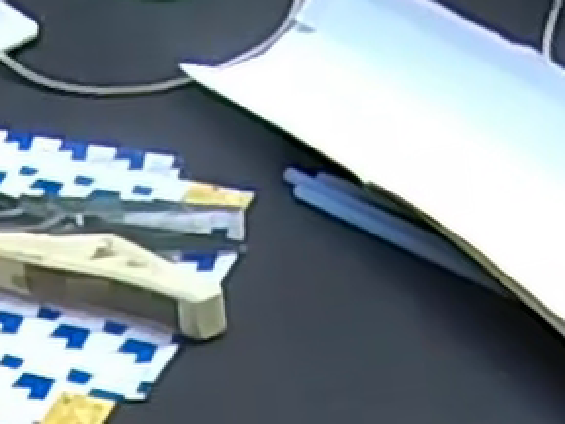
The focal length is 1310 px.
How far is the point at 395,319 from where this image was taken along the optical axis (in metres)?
0.569

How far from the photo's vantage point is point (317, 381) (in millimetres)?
543

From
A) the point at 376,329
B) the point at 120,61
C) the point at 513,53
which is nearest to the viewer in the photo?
the point at 376,329

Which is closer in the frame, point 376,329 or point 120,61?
point 376,329

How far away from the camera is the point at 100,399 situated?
0.550m

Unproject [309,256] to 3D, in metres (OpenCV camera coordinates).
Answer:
(0.012, 0.021, 0.615)

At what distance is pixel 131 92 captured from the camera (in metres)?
0.740

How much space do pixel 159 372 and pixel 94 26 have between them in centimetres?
31.9

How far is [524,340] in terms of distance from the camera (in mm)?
548

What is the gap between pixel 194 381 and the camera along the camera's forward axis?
552 millimetres

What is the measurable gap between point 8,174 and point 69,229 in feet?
0.297

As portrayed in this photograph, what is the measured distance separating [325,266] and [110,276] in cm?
10.0

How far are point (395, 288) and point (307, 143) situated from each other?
117 millimetres

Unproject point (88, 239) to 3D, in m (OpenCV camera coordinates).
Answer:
(-0.089, 0.013, 0.597)

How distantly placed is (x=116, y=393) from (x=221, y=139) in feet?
0.605

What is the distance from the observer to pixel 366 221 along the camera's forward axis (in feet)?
2.060

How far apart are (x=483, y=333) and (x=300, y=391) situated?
8.1cm

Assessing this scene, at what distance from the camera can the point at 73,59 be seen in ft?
2.546

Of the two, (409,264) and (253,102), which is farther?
(253,102)

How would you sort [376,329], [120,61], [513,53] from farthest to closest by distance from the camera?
[120,61]
[513,53]
[376,329]

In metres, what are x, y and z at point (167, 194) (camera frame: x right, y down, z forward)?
(-0.059, -0.009, 0.669)

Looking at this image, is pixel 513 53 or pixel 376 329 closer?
pixel 376 329

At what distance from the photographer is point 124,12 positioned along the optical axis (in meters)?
0.824
